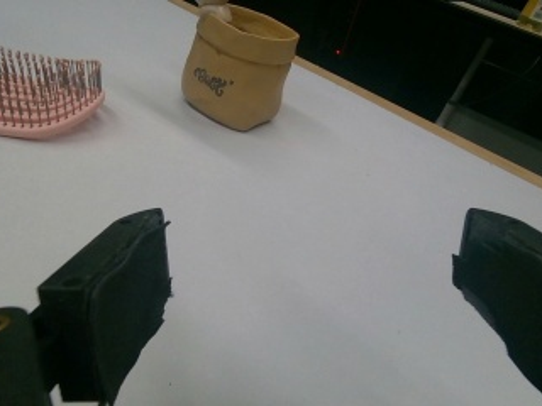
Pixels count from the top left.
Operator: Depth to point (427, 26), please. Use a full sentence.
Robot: The distance from the camera to point (427, 26) is 151.6cm.
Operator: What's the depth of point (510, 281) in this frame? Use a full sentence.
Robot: The distance from the camera to point (510, 281) is 7.5cm.
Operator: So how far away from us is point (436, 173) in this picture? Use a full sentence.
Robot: Point (436, 173) lies at roughly 33.4cm from the camera.
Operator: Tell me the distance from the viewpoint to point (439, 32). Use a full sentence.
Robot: In this image, the depth of point (439, 32) is roughly 148.2cm.
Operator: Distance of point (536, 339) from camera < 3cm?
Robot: no
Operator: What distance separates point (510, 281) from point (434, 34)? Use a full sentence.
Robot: In the real scene, point (510, 281) and point (434, 34) are separated by 171.5cm, point to point.
